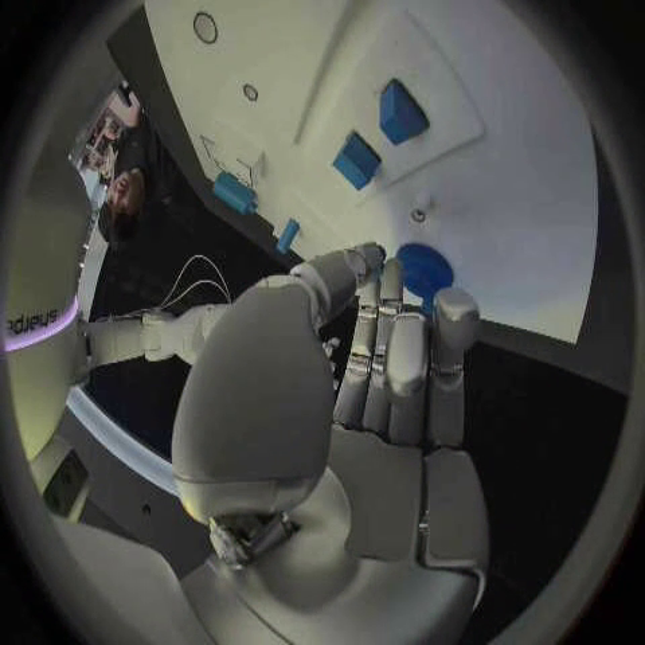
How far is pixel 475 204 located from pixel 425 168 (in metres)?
0.035

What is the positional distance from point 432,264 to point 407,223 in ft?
0.113

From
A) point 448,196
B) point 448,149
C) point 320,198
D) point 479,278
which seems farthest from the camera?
point 320,198

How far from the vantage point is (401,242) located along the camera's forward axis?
0.156 metres

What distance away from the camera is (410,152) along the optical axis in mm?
73

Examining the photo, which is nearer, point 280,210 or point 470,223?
point 470,223

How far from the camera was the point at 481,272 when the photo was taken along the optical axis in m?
0.113

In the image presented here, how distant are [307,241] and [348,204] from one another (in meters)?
0.138

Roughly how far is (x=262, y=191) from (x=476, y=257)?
0.257 m

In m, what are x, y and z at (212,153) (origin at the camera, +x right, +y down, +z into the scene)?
(-0.143, -0.175, 0.169)

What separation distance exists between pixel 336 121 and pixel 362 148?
0.021m

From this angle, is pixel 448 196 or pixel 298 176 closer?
pixel 448 196

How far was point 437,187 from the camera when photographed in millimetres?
86

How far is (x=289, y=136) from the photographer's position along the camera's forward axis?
0.108 m

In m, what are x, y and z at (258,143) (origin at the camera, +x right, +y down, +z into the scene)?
(-0.061, -0.135, 0.131)

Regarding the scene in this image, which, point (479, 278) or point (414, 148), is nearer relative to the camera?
point (414, 148)

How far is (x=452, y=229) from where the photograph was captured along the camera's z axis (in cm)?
10.4

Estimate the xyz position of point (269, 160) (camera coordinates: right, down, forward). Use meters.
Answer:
(-0.056, -0.133, 0.153)

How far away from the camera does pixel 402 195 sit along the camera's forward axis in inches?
4.32

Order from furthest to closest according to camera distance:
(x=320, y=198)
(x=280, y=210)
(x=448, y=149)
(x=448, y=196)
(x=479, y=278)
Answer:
(x=280, y=210)
(x=320, y=198)
(x=479, y=278)
(x=448, y=196)
(x=448, y=149)

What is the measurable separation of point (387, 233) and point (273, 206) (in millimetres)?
178

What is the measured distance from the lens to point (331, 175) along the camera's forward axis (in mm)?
131

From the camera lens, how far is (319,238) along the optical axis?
0.819ft
